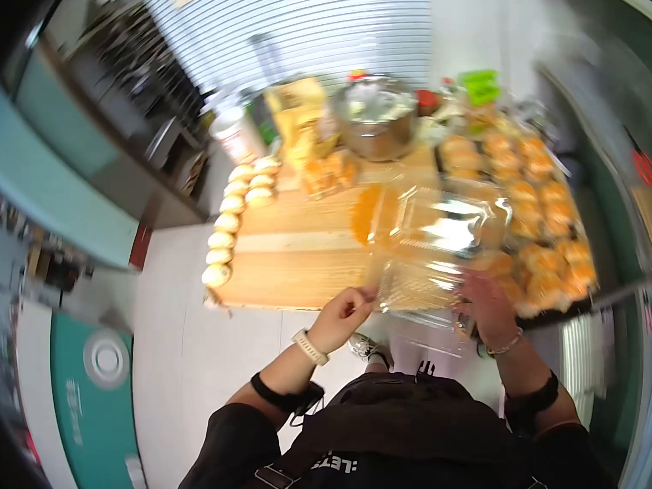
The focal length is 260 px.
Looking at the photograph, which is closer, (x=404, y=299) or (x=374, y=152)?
(x=404, y=299)

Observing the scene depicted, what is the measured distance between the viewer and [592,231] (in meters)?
0.71

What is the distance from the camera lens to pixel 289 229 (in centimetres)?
77.4

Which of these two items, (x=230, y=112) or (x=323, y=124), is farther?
(x=230, y=112)

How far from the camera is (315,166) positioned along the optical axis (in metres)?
0.73

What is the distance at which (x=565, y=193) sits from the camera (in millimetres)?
500

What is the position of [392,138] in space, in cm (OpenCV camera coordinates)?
(16.4, -27.4, 61.7)

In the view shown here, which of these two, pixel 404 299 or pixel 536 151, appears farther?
pixel 536 151

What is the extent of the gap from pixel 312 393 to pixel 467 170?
65.8 cm

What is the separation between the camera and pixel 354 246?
0.70m

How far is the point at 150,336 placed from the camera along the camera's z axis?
1514 mm

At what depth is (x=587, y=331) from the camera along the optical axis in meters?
0.58

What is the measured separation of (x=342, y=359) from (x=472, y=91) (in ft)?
4.19

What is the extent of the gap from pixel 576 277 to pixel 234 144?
106.9 cm

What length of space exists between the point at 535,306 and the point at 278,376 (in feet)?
1.89

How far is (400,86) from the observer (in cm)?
65.3

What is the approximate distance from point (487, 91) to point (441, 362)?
121.0cm

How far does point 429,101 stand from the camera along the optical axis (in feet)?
2.29

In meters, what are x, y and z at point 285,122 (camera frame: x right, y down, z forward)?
(-0.117, -0.324, 0.644)

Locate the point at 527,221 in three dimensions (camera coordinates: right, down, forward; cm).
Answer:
(51.6, -6.0, 52.7)

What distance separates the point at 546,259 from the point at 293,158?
761 millimetres
